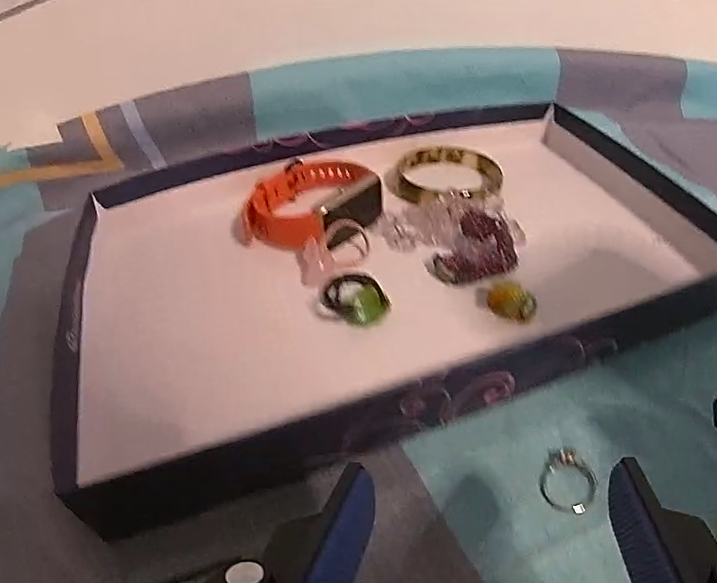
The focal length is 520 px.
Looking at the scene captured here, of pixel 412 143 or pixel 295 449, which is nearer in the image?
pixel 295 449

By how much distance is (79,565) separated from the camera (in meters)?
0.137

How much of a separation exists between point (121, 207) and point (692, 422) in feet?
0.967

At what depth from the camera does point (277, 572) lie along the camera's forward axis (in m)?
0.080

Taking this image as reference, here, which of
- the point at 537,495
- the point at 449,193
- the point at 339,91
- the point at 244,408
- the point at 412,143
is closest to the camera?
the point at 537,495

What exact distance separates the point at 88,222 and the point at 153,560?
0.173 metres

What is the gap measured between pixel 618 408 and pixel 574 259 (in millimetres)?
89

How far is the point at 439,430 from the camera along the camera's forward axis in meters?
0.170

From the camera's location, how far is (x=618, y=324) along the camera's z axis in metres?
0.170

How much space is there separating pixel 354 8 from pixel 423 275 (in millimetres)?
233

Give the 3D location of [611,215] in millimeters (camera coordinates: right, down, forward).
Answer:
(139, -45, 265)

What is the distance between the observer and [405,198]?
27.8 centimetres

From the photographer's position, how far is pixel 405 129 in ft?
0.988

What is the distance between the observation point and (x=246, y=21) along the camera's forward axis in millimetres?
327

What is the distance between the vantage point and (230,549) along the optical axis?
14.2 cm

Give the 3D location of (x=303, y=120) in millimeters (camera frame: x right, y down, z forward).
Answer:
(-44, -122, 362)

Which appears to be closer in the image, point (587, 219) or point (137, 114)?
point (587, 219)

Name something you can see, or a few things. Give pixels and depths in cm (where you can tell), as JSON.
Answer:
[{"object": "tray", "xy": [654, 191], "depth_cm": 25.2}, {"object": "orange watch", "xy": [303, 203]}, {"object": "green stone", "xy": [360, 304], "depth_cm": 20.7}, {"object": "teal cloth", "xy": [654, 402], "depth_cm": 16.9}, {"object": "silver ring", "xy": [569, 480]}]
